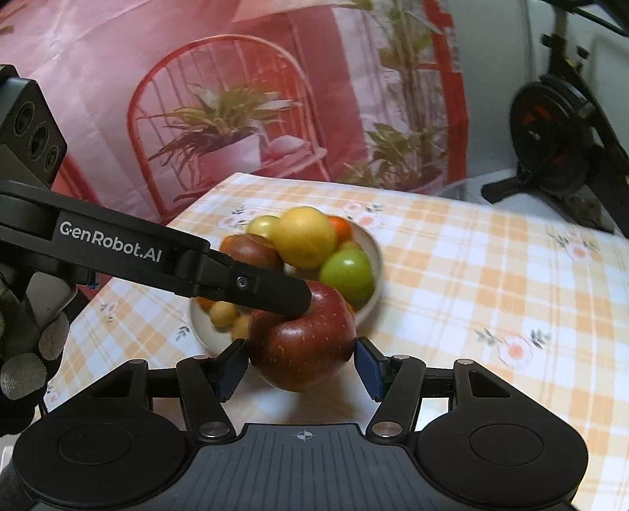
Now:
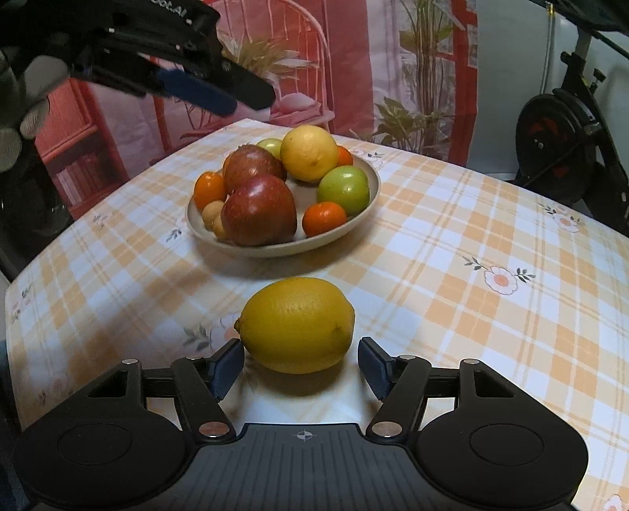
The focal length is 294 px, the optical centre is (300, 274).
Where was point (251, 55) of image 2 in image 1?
[229, 104]
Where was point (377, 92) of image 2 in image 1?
[365, 119]
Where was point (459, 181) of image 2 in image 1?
[465, 227]
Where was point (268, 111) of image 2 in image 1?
[258, 159]
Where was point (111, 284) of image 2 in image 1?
hidden
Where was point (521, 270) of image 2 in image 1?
[536, 332]
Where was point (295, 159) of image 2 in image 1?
[290, 250]
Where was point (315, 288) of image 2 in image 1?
hidden
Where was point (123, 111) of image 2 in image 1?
[111, 182]
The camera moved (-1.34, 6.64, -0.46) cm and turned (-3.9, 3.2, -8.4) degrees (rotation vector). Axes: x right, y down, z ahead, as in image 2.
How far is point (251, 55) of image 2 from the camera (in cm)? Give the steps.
Same point in image 1: (229, 104)
Lens distortion: too large to triangulate
Estimated depth ≈ 50.6 cm
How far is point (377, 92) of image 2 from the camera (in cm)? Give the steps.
Same point in image 1: (365, 119)
Lens distortion: too large to triangulate
Estimated depth ≈ 64.4 cm
